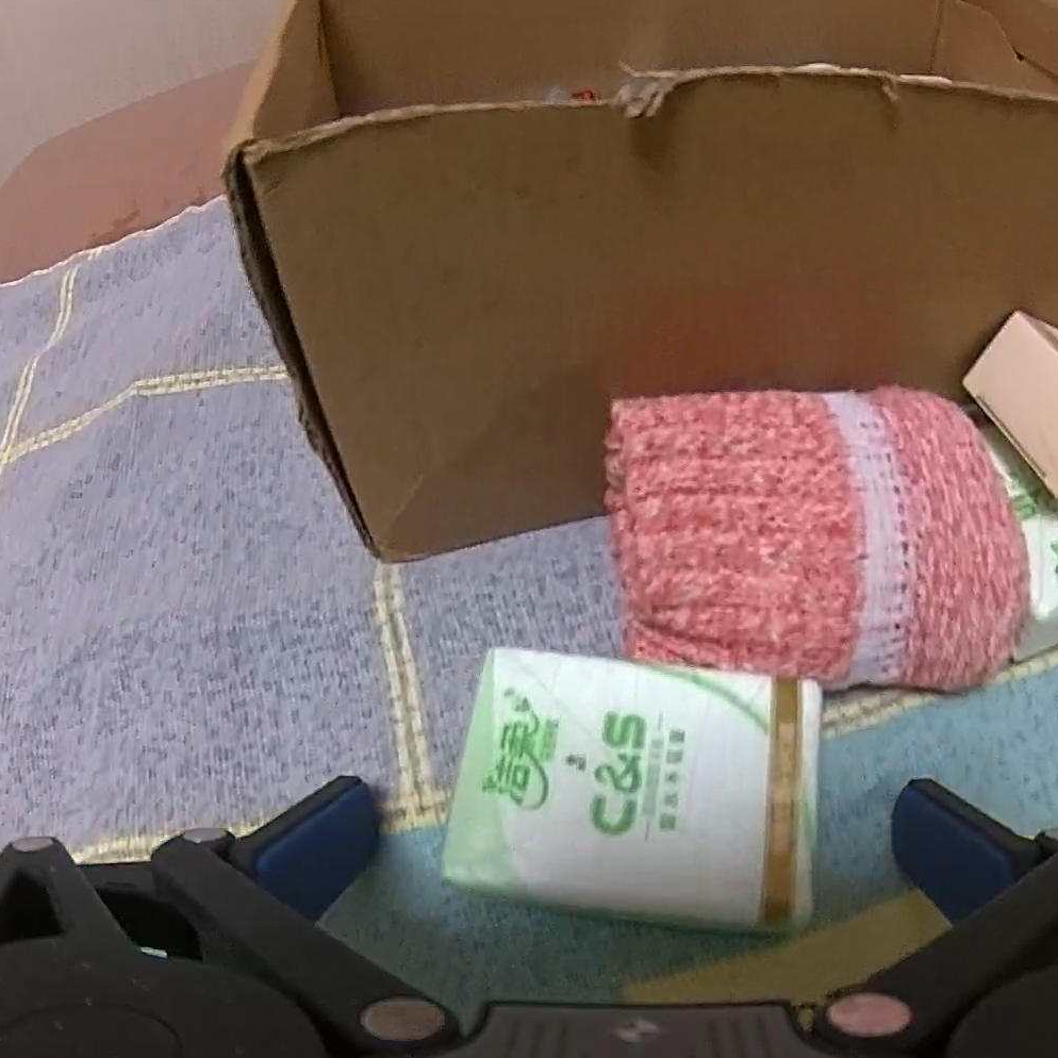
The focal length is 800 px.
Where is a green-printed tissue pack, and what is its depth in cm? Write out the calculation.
Location: (618, 787)
Edges: (459, 771), (815, 809)
Size in the image = sqrt((815 - 459)^2 + (809 - 771)^2) = 358 px
Physical size ≈ 6.2 cm
Depth = focal length * physical size / size in the image = 800 * 6.2 / 358 = 13.9 cm
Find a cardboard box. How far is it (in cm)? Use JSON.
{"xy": [476, 259], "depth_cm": 12.2}
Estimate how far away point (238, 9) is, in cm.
77.0
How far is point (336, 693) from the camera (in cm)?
16.4
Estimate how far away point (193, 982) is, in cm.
5.7
